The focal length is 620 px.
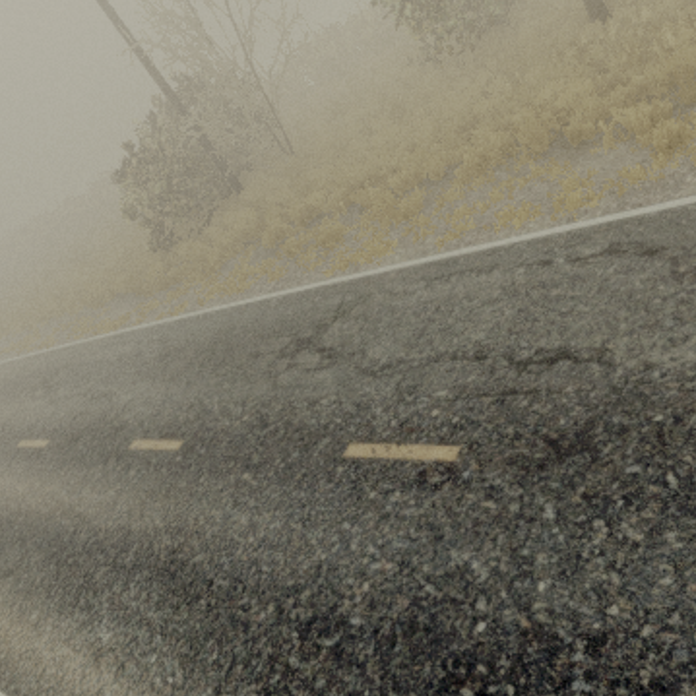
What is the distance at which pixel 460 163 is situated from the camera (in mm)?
11909

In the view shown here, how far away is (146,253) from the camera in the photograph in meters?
19.7

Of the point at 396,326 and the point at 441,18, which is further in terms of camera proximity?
the point at 441,18

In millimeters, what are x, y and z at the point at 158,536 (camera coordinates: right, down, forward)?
(-2323, 2349, 7902)

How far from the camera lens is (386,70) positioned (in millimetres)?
20050

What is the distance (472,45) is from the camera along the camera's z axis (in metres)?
14.9

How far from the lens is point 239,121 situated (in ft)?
71.0

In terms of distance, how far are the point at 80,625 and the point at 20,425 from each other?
8588 mm

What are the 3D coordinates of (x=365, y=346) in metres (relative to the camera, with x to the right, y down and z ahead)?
(0.27, -0.02, 8.32)

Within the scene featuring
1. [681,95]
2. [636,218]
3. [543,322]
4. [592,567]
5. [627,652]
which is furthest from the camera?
[681,95]

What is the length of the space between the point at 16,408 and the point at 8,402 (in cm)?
109

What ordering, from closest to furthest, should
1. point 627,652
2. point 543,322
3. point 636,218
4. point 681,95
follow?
point 627,652 → point 543,322 → point 636,218 → point 681,95

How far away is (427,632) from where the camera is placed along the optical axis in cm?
460

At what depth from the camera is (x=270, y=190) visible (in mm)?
17733

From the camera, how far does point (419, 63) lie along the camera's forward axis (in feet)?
58.4

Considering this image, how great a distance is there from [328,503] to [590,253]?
4.06m

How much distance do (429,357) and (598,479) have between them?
291 cm

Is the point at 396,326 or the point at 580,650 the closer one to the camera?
the point at 580,650

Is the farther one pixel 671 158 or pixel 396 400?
pixel 671 158

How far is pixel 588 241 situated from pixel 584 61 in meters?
5.25

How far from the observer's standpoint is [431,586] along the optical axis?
4.87 m

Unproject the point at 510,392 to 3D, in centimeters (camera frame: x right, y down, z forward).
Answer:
(162, 44, 594)

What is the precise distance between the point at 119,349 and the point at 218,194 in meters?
7.72
